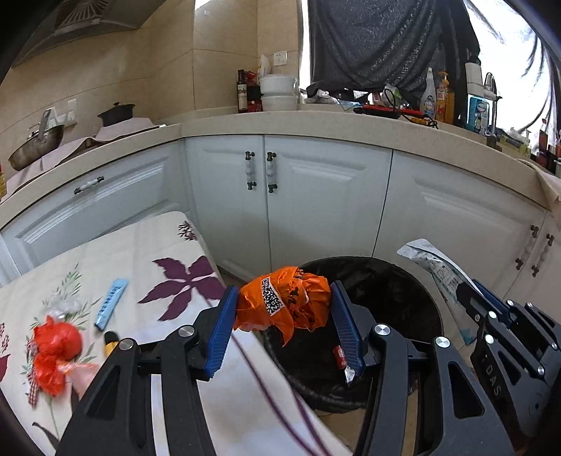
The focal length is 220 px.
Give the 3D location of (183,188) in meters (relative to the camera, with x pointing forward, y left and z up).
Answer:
(0.819, 0.420, 0.199)

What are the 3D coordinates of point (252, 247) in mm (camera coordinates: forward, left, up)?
(807, 116, -43)

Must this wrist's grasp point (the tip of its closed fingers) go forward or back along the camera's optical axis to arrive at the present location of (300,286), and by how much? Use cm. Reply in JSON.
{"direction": "back", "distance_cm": 2.7}

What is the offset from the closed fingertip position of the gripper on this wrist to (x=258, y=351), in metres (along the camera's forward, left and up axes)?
(0.039, 0.022, -0.068)

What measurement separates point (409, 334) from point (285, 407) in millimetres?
278

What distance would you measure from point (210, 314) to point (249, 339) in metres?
0.109

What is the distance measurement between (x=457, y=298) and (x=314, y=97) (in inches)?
41.11

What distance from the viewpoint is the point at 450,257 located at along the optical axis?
1.332 feet

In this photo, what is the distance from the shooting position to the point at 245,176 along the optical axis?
0.655 metres

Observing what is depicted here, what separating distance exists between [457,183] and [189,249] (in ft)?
1.699

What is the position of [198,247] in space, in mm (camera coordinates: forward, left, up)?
(302, 127, -17)

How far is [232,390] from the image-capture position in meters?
0.136

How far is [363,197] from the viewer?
48.6cm

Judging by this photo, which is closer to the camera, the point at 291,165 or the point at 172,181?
the point at 291,165

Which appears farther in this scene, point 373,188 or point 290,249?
point 290,249

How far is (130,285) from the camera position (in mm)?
230

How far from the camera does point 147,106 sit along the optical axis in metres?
0.932

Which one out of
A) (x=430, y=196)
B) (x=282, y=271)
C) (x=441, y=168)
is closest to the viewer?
(x=282, y=271)

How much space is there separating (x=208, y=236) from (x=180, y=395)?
38.40 inches

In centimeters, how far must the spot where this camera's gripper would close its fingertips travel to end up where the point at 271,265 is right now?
67.3

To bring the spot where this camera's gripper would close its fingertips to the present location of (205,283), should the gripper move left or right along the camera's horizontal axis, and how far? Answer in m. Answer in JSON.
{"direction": "left", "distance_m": 0.092}

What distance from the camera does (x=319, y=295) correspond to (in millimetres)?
107

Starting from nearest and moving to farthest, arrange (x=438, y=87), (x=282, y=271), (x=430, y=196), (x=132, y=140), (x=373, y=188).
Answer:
1. (x=282, y=271)
2. (x=430, y=196)
3. (x=373, y=188)
4. (x=132, y=140)
5. (x=438, y=87)

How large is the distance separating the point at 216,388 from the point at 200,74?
107.6 cm

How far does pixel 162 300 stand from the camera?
0.214 meters

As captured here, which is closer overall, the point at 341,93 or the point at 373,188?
the point at 373,188

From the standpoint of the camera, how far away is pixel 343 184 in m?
0.498
